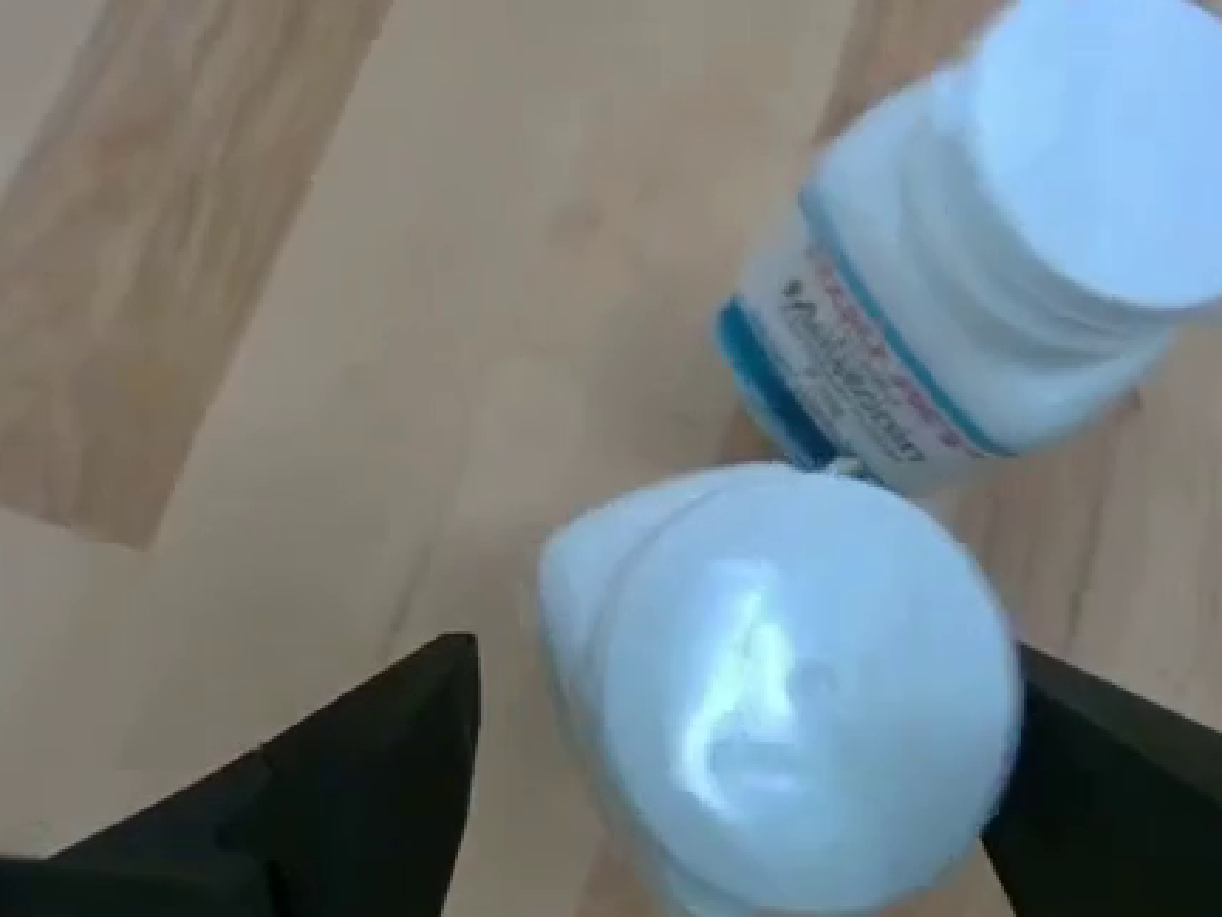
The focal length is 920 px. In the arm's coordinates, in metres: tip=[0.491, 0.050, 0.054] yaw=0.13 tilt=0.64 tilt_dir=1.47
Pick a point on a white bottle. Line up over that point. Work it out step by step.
White bottle: pixel (1050, 202)
Where the gripper would land: (710, 673)
Offset right in the image ≈ 0.030 m
Offset up in the image ≈ 0.046 m
Image right, in the arm's axes = (cos(yaw), sin(yaw)) = (cos(0.13), sin(0.13)) = (0.992, 0.130)
Image up, in the arm's axes = (-sin(yaw), cos(yaw)) = (-0.130, 0.992)
Move = offset right × image right + offset up × image up = 0.030 × (0.992, 0.130) + 0.046 × (-0.130, 0.992) = (0.024, 0.050) m
Target = tip + move = (0.491, 0.050) + (0.024, 0.050) = (0.515, 0.100) m
Length of the move = √(0.024² + 0.050²) = 0.055 m
Lined up to begin with (within 0.02 m)? 0.055 ≥ 0.02, so no
